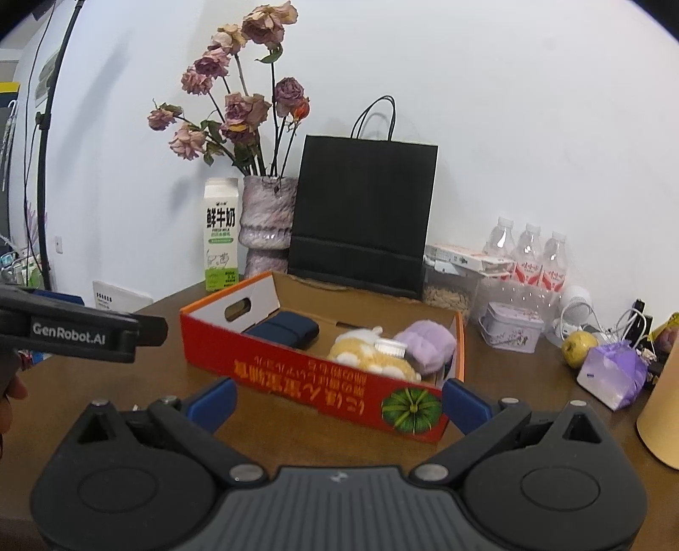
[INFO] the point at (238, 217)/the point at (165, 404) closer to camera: point at (165, 404)
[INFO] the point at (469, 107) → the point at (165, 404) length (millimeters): 692
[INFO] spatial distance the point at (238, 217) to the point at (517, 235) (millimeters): 574
